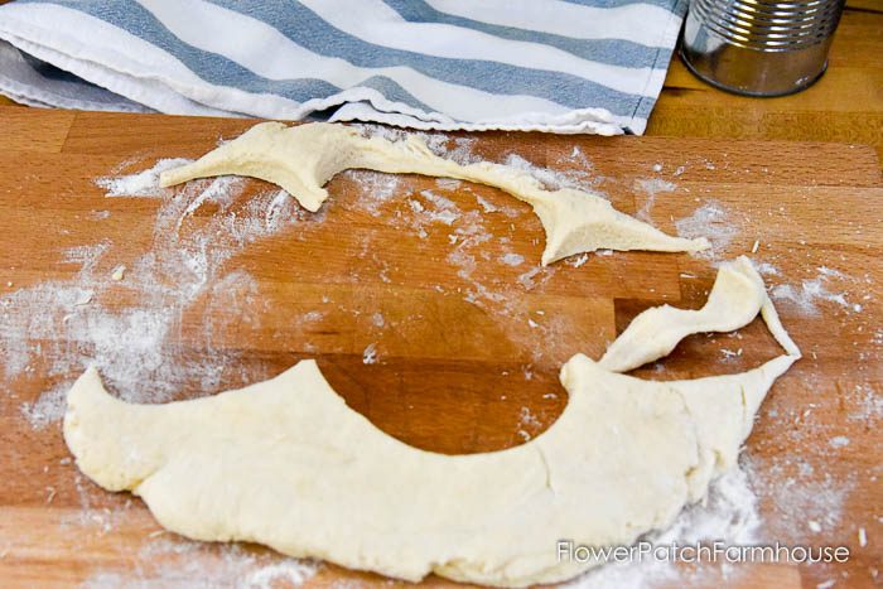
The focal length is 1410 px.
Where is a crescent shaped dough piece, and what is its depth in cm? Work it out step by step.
Pixel: (414, 157)
Endpoints: (164, 172), (705, 240)
Size in the image = √((705 − 164)² + (240 − 172)²) = 545 px
Real size ≈ 22.5 cm
Depth = focal length × real size ÷ size in the image = 1410 × 22.5 ÷ 545 = 58.2 cm
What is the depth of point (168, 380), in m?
0.525
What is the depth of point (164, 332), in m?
0.538
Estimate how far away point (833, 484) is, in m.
0.501
